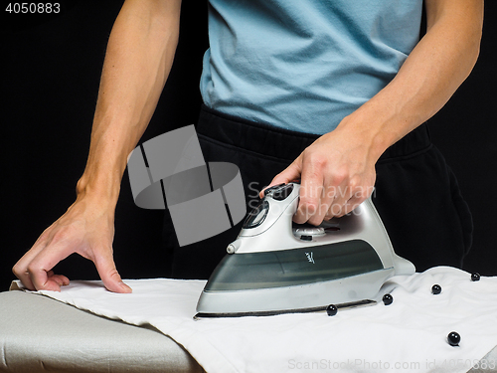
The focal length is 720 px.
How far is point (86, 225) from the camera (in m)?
0.96
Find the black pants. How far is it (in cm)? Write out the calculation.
Location: (396, 196)
Edges: (166, 214), (467, 208)
Apparent size = √((467 - 166)² + (214 - 208)²) = 301 px
Physical size ≈ 46.6 cm
Depth = focal length × physical size / apparent size = 720 × 46.6 / 301 = 111.5 cm
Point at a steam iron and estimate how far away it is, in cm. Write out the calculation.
Location: (300, 261)
Edges: (209, 279), (390, 245)
Apparent size = √((390 - 209)² + (279 - 245)²) = 184 px
Physical size ≈ 21.2 cm
Depth = focal length × physical size / apparent size = 720 × 21.2 / 184 = 83.0 cm
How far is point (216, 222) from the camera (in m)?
1.11
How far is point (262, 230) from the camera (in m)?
0.82
